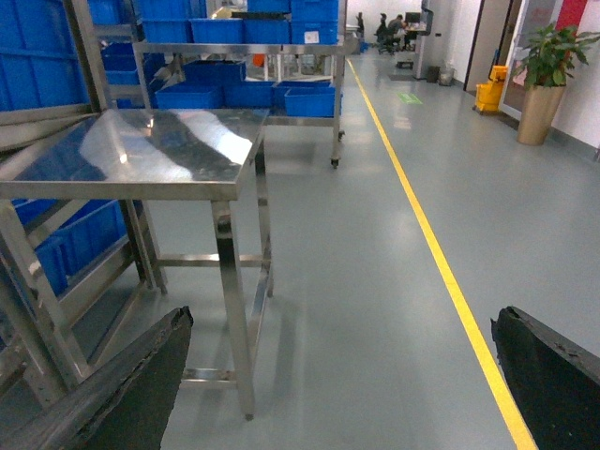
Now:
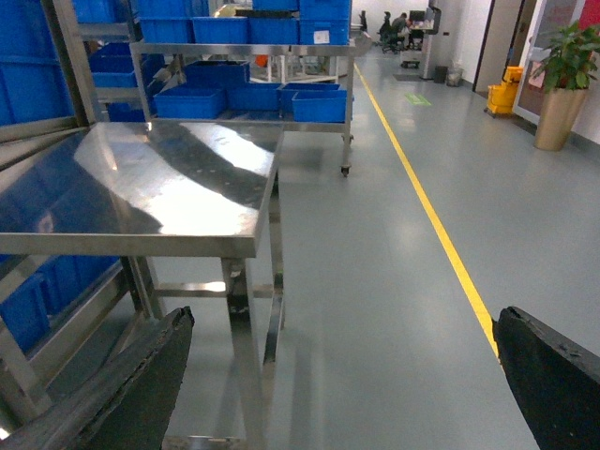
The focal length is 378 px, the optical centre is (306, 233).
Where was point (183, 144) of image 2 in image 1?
[182, 125]
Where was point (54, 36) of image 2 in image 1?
[74, 34]
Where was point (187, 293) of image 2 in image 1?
[187, 263]
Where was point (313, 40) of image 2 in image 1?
[304, 40]
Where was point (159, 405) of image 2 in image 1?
on the gripper
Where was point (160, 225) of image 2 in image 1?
[164, 177]
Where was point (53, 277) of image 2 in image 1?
[71, 243]
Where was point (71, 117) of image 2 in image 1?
[86, 104]
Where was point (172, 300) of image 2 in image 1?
[173, 270]
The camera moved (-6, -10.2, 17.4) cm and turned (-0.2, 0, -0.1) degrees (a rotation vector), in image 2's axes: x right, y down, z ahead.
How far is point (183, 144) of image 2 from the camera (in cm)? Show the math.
In image 1: (182, 125)
Lens distortion: small
Without the rotation = (182, 125) rotated by (0.2, 0, 0.1) degrees = (182, 123)
Shift in y = 123 - 144 = -21 px
Pixels from centre = 123 - 233 = -110 px
Depth = (focal length * move down - pixels from centre * move ahead) / shift = (378 * (-10.2) - (-110) * 17.4) / (-21) = (-3855.6 - (-1914)) / (-21) = -1941.6 / (-21) = 92.5 cm
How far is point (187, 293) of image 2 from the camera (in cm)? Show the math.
In image 1: (187, 263)
Lens distortion: small
Without the rotation = (187, 263) rotated by (0.2, 0, 0.1) degrees = (187, 261)
Shift in y = 261 - 293 = -32 px
Pixels from centre = 261 - 233 = 28 px
Depth = (focal length * move down - pixels from centre * move ahead) / shift = (378 * (-10.2) - 28 * 17.4) / (-32) = (-3855.6 - 487.2) / (-32) = -4342.8 / (-32) = 135.7 cm
